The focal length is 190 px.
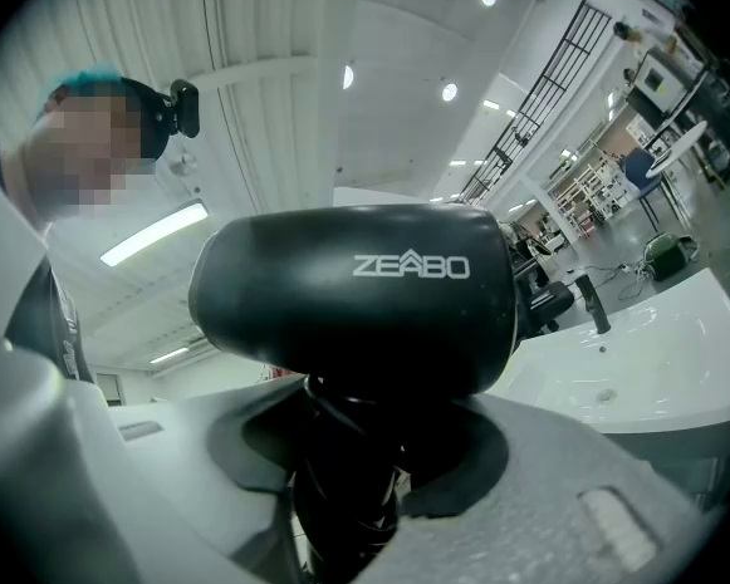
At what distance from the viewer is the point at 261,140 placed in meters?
1.193

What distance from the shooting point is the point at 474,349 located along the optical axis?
6.3 centimetres

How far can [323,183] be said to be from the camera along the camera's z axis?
5.756ft

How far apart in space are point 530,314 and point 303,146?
210.4 cm

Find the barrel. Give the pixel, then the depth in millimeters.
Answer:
(358, 297), 66 millimeters

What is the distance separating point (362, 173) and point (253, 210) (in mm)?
4139

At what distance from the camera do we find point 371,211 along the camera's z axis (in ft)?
0.254

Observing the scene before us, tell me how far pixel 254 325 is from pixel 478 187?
7197mm

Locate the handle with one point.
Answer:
(593, 307)

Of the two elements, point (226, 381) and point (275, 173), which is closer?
point (275, 173)

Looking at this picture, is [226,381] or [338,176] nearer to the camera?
[226,381]

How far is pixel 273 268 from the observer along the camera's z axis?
0.073 meters

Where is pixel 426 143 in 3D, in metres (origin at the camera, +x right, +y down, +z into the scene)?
(1.832, -4.286, 4.521)

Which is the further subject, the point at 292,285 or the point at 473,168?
the point at 473,168

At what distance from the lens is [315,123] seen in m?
1.135

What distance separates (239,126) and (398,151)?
15.899ft

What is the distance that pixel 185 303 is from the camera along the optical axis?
2.410m

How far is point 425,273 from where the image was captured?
0.064 metres

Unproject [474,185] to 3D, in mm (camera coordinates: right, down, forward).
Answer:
(3656, -3495, 5300)
